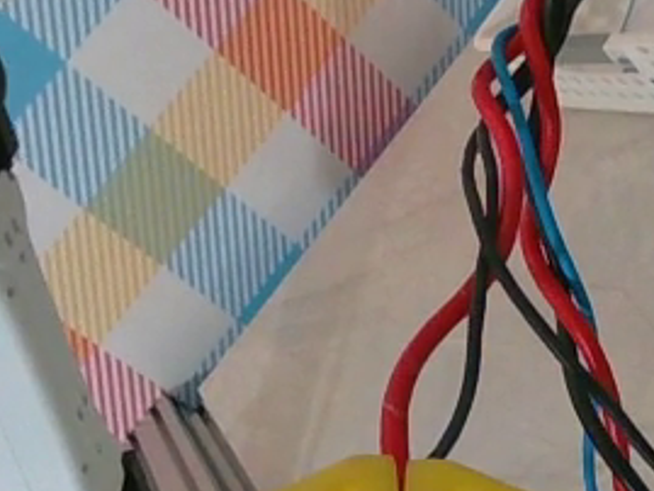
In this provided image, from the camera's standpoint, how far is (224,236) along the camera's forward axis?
868 millimetres

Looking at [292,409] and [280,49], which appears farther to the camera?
[280,49]

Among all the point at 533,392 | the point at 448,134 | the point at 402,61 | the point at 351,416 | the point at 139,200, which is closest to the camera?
the point at 533,392

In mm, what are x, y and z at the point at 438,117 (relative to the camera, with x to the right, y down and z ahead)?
(94, -108, 795)

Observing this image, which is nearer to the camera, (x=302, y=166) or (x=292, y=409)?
(x=292, y=409)

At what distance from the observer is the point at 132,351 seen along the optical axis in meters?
0.864

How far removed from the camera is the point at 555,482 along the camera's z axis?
1.535 ft

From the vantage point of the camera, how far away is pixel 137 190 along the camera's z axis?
0.830 meters

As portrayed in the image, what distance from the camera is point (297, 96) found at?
861mm

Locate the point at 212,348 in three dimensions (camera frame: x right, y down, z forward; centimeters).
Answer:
(-10.3, 9.2, 89.2)

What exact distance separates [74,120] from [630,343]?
503mm

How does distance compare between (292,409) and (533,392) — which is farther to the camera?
(292,409)

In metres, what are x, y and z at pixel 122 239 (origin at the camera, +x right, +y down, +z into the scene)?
(-0.174, -0.007, 0.835)

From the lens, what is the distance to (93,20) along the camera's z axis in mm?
783

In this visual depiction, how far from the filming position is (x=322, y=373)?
2.285 feet

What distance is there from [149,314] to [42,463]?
403mm

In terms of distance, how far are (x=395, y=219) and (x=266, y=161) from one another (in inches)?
6.56

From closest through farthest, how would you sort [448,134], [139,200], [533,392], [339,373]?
1. [533,392]
2. [339,373]
3. [448,134]
4. [139,200]

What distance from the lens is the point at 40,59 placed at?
0.775 m

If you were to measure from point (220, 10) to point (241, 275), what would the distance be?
23.9 cm

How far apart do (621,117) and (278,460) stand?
1.069ft

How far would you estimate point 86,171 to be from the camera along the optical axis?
81.1cm

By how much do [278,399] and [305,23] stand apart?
337 millimetres
